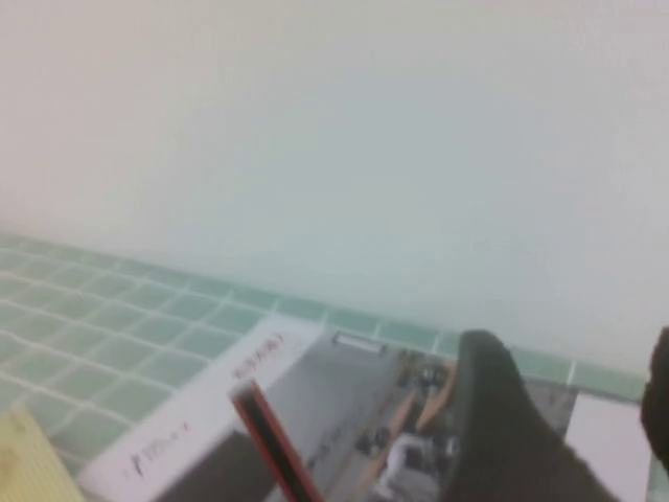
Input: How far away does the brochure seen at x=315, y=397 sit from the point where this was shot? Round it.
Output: ~43 centimeters
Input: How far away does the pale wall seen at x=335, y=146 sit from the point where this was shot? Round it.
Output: ~46 centimeters
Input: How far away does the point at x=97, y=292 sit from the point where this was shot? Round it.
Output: ~58 centimeters
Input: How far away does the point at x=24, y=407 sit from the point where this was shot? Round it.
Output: ~44 centimeters
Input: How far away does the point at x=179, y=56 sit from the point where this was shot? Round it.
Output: ~48 centimeters
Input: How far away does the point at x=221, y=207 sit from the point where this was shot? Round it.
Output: ~54 centimeters
